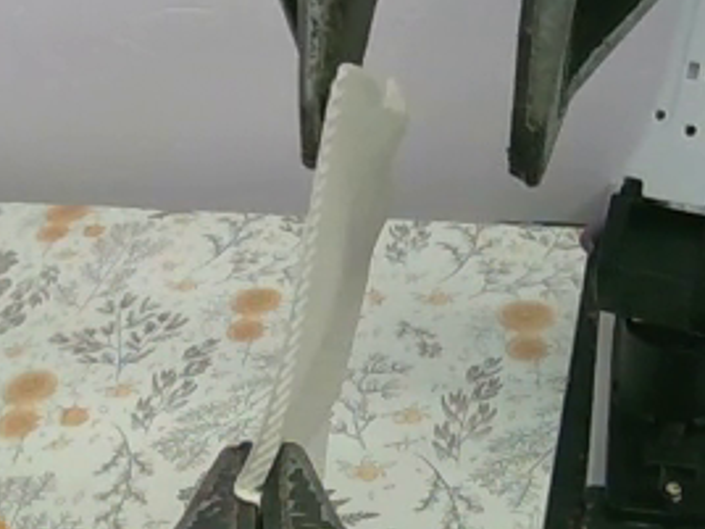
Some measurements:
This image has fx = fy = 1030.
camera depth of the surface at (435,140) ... 90.9 cm
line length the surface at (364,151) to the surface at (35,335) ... 66.2 cm
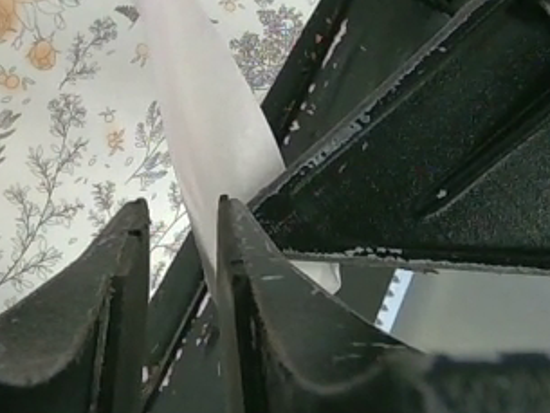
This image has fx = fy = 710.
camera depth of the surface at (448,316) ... 52.6 cm
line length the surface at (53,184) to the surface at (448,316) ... 29.0 cm
